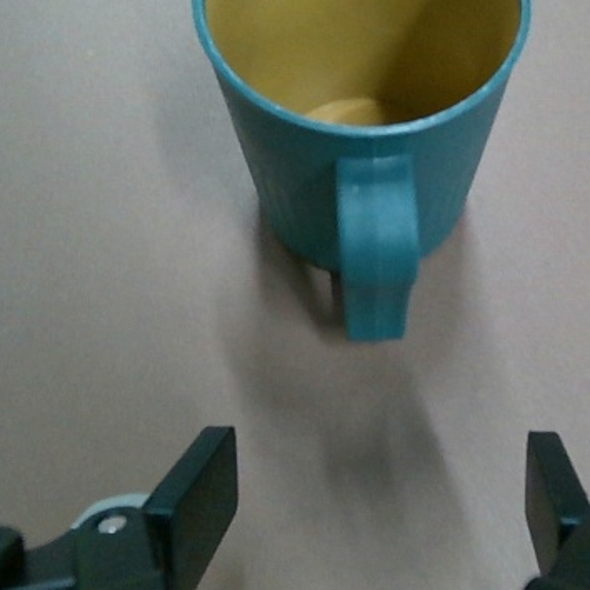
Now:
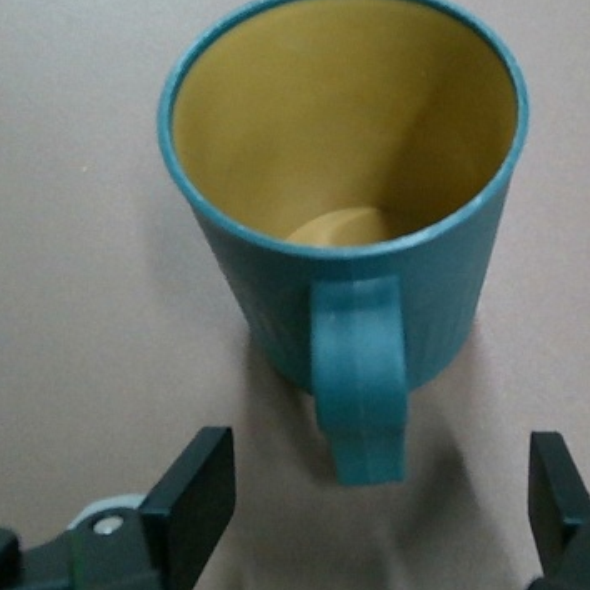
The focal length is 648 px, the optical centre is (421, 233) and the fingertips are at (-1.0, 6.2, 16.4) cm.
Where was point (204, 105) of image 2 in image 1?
out of view
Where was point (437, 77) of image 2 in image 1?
out of view
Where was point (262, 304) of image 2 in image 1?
[282, 177]
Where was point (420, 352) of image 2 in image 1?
[425, 224]
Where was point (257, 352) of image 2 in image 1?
[267, 226]
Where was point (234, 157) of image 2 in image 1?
[255, 40]
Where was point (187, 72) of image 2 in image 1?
out of view
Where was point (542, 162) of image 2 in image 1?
[531, 60]
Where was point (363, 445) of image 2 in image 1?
[374, 304]
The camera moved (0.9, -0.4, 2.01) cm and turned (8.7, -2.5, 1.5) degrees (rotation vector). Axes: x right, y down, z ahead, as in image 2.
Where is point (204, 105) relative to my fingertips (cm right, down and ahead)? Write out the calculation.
Match in image 1: out of view, so can't triangulate
Depth by eye ≈ 15.5 cm
Right of the camera = (x − centre x) × depth / focal length = (204 − 421) × 15.5 / 648 = -5.2 cm
Down from the camera = (y − centre y) × depth / focal length = (105 − 233) × 15.5 / 648 = -3.1 cm
Offset = (right, down, depth) − fingertips = (-5.2, -3.1, 15.5) − (-1.0, 6.2, 16.4) = (-4.2, -9.3, -0.9) cm
Between the fingers? no
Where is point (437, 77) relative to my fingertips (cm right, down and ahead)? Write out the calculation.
Match in image 1: out of view, so can't triangulate
Depth by eye ≈ 17.8 cm
Right of the camera = (x − centre x) × depth / focal length = (437 − 421) × 17.8 / 648 = 0.4 cm
Down from the camera = (y − centre y) × depth / focal length = (77 − 233) × 17.8 / 648 = -4.3 cm
Offset = (right, down, depth) − fingertips = (0.4, -4.3, 17.8) − (-1.0, 6.2, 16.4) = (1.4, -10.5, 1.4) cm
Between the fingers? no
